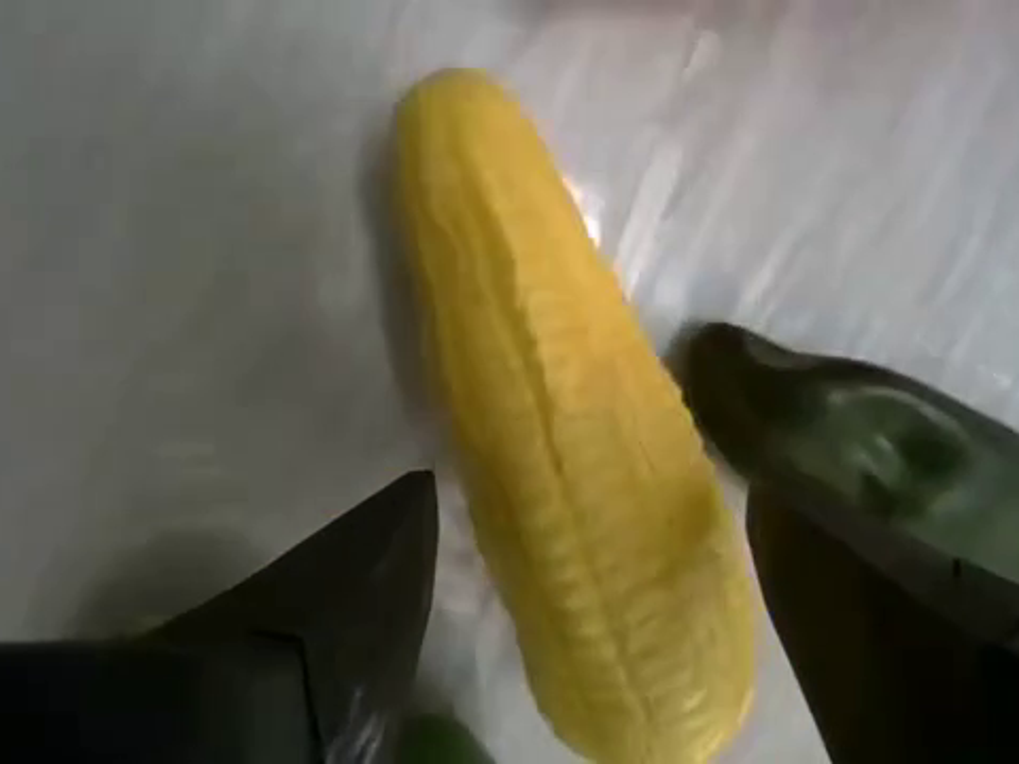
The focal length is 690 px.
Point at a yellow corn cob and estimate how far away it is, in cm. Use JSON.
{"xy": [542, 427], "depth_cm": 10.0}
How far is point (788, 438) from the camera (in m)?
0.121
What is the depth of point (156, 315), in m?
0.122
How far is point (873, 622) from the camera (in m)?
0.074
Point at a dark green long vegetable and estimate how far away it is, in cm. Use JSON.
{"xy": [903, 455], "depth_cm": 12.3}
